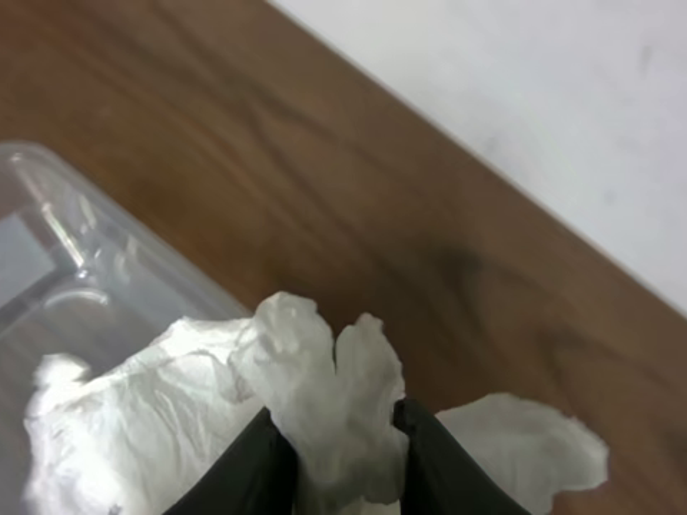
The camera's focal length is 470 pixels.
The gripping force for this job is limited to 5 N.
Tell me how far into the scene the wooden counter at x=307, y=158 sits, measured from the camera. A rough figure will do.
about 341 mm
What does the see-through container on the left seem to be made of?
It seems to be made of clear plastic.
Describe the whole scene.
Dark gripper fingers at the bottom of the view are at some crumpled, thin white material. A clear container is on the left, over a brown wood-grain surface. A plain white area fills the upper right corner.
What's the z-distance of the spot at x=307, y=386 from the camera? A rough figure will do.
about 85 mm
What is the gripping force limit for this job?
The gripping force limit is 5 N.
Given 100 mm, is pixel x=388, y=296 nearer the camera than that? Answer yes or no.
no
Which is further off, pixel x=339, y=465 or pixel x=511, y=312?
pixel x=511, y=312
